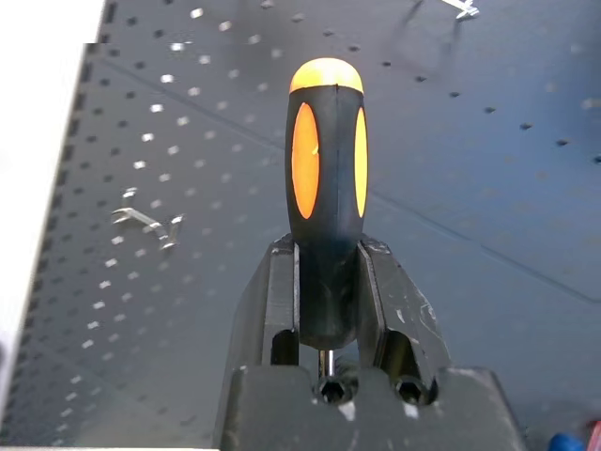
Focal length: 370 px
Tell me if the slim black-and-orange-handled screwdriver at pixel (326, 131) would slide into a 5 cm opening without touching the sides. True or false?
True
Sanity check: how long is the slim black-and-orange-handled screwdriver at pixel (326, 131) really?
Around 9 cm
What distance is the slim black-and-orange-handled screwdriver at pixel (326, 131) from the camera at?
Around 11 cm
